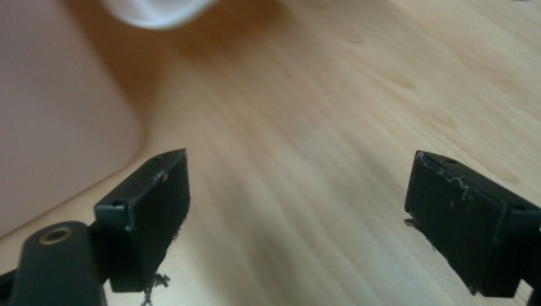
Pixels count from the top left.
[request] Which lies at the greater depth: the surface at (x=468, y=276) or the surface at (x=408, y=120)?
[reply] surface at (x=408, y=120)
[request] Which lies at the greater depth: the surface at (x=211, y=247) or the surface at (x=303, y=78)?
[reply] surface at (x=303, y=78)
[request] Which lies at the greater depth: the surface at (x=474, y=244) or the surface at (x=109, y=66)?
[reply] surface at (x=109, y=66)
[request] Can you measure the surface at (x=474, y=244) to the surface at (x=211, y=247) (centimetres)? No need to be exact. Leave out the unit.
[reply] 11
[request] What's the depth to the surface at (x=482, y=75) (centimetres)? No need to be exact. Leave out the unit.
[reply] 20
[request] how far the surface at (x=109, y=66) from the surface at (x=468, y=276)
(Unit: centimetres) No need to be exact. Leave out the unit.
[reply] 21
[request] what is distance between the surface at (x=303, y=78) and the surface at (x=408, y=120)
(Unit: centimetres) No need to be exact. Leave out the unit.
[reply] 8
